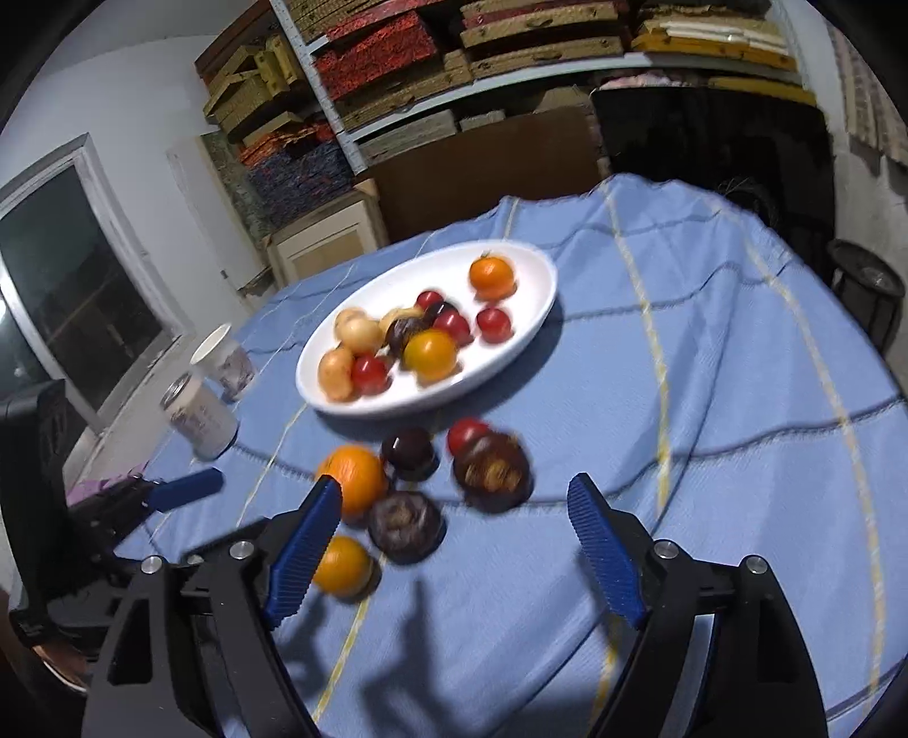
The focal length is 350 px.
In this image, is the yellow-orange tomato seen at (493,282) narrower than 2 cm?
nope
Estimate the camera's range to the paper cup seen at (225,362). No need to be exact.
about 37 cm
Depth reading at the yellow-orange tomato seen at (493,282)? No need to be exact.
about 31 cm
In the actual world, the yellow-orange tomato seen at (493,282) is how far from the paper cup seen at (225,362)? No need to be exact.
about 33 cm
